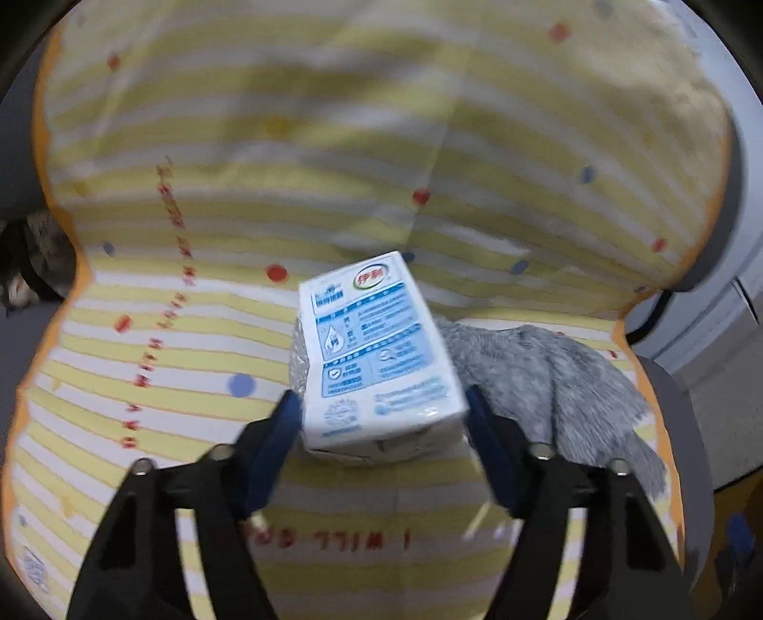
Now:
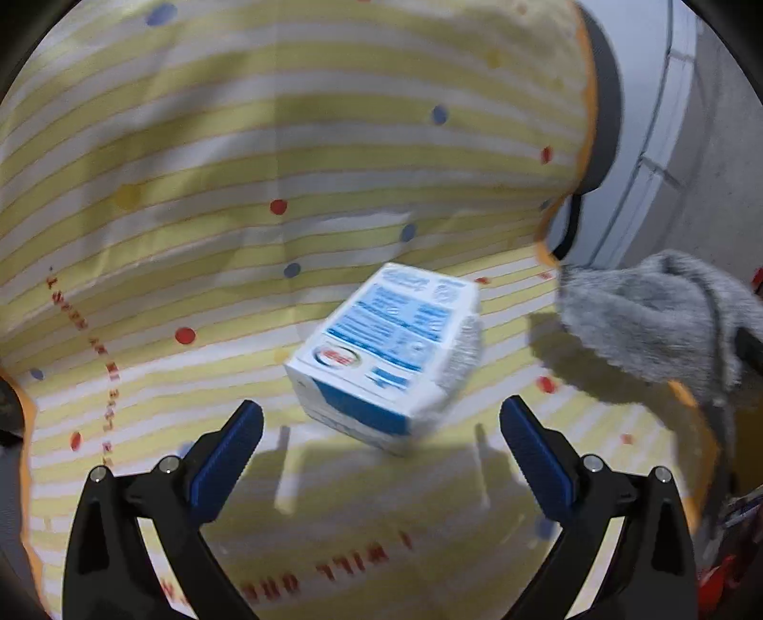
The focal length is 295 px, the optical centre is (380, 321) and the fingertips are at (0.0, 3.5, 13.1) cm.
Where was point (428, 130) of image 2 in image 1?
[574, 185]
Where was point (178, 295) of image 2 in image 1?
[288, 235]
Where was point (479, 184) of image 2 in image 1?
[596, 251]
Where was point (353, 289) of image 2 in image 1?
[451, 297]
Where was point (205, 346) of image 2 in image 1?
[292, 291]
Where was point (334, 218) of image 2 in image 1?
[464, 228]
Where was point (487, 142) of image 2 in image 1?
[616, 215]
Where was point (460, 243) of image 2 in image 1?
[557, 295]
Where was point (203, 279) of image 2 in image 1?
[319, 231]
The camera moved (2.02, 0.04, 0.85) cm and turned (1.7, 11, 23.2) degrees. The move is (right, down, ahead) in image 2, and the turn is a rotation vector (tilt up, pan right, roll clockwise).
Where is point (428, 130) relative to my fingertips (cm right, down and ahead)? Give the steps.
Same point in image 1: (574, 185)
Lens distortion: too large to triangulate
Depth ~ 14.0 cm
Right of the camera ~ 2.7 cm
Down from the camera ~ -10.9 cm
Offset = (right, down, depth) - fingertips = (2.7, -10.9, 14.0) - (0.0, 3.5, 13.1) = (2.7, -14.4, 0.9) cm
Would closing now pinch that exact spot? no
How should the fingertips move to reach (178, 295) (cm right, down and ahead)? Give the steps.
Same point in image 1: (288, 235)
Lens distortion: too large to triangulate
Depth ~ 14.7 cm
Right of the camera ~ -12.3 cm
Down from the camera ~ -1.6 cm
Offset = (right, down, depth) - fingertips = (-12.3, -1.6, 14.7) - (0.0, 3.5, 13.1) = (-12.3, -5.1, 1.6) cm
Would closing now pinch that exact spot? no
